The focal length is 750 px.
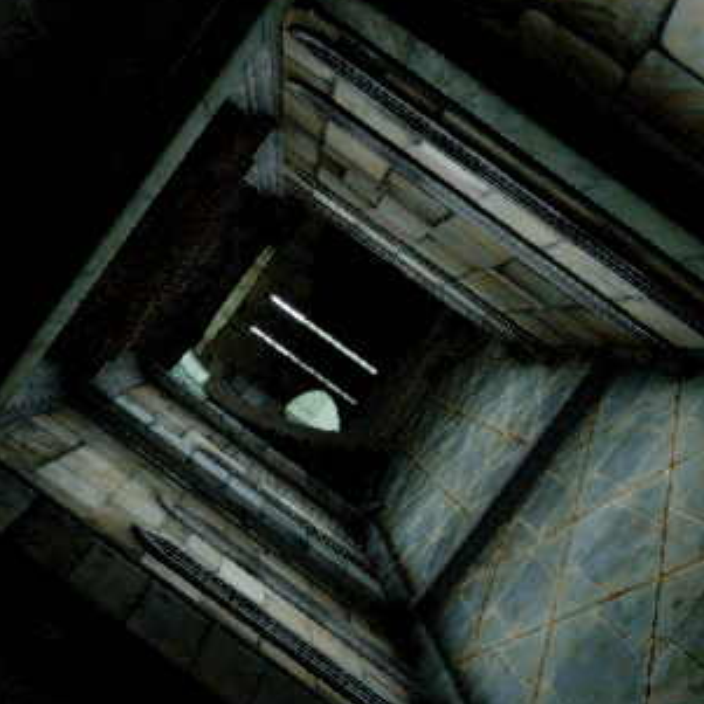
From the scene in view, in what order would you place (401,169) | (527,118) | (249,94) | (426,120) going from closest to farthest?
(527,118), (426,120), (401,169), (249,94)

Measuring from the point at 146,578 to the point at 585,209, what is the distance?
3079mm

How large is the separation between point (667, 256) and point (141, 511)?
12.1 ft

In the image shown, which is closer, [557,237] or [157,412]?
[557,237]

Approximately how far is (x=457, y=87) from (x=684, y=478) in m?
2.97

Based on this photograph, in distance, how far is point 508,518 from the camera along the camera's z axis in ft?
23.1

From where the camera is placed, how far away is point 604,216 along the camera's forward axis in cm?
426

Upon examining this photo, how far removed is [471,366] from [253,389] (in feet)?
27.0

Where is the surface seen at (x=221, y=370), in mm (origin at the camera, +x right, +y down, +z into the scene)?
(-3465, 490, 18971)

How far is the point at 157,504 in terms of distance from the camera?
5.59 m

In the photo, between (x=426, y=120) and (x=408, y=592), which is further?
(x=408, y=592)

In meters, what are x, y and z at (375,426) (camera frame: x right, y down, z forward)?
(0.38, 1.57, 15.75)

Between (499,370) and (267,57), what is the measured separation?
6.14m

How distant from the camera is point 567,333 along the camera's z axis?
7.53 metres

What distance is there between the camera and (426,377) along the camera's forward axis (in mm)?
13439

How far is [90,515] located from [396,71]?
3.17 metres

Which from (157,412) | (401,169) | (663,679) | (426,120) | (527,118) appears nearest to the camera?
(527,118)

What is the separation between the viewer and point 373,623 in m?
6.75

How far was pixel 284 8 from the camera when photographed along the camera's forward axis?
382 centimetres

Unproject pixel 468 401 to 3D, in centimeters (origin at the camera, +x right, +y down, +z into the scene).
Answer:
(156, 70, 1081)

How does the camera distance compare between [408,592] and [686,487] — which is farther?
[408,592]

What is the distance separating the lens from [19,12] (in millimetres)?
2707

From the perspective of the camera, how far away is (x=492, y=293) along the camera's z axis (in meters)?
7.99
